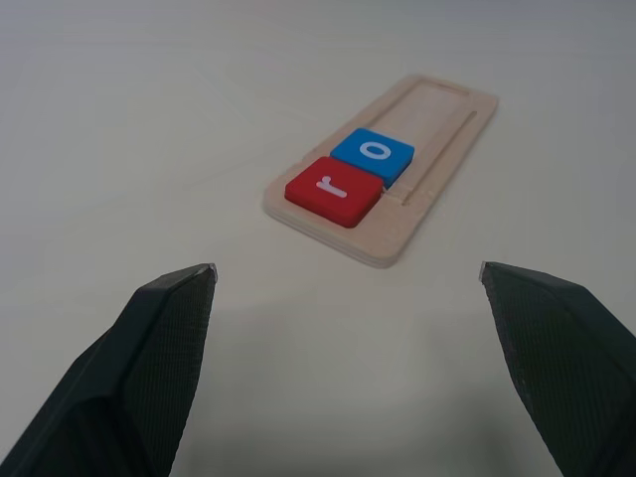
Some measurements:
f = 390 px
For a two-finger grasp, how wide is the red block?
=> about 34 millimetres
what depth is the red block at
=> about 163 millimetres
